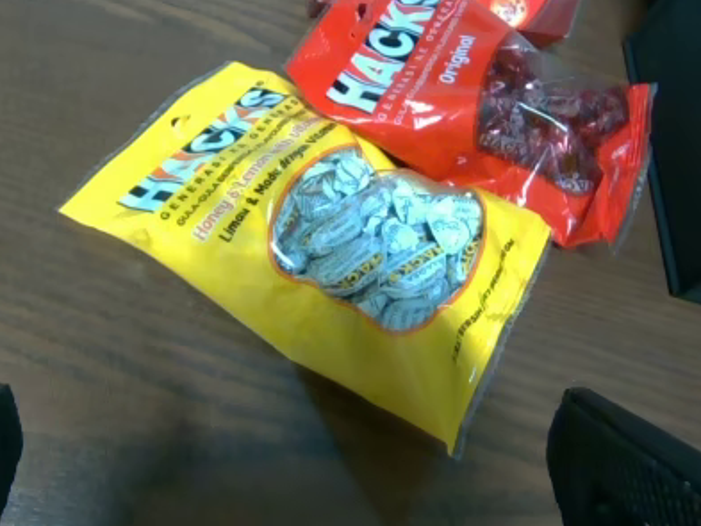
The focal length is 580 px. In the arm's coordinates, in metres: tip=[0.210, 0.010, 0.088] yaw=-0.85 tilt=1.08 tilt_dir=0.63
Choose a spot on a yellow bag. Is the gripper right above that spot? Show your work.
Yellow bag: pixel (370, 264)
Where the gripper would land: (222, 509)
Offset right in the picture ≈ 0.041 m
Offset up in the picture ≈ 0.068 m
Picture right, in the arm's axes = (cos(yaw), sin(yaw)) = (cos(-0.85), sin(-0.85)) = (0.660, -0.751)
Picture up, in the arm's axes = (-sin(yaw), cos(yaw)) = (0.751, 0.660)
Move = offset right × picture right + offset up × picture up = 0.041 × (0.660, -0.751) + 0.068 × (0.751, 0.660) = (0.078, 0.014) m
New position = tip + move = (0.210, 0.010) + (0.078, 0.014) = (0.288, 0.024) m
Distance to move = √(0.078² + 0.014²) = 0.079 m
Lined up (within 0.02 m)? 0.079 ≥ 0.02, so no
